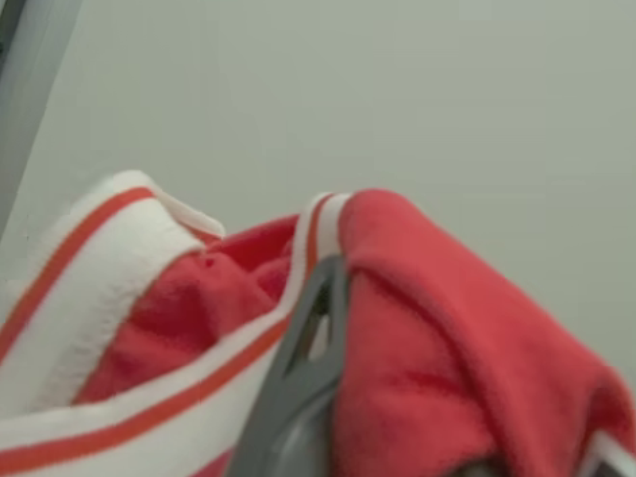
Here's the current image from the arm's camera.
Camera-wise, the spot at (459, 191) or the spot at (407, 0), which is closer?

spot at (407, 0)

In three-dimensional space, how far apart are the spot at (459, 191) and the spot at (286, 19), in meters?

0.260

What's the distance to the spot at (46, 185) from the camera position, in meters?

0.514

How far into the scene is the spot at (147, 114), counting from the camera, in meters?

0.533

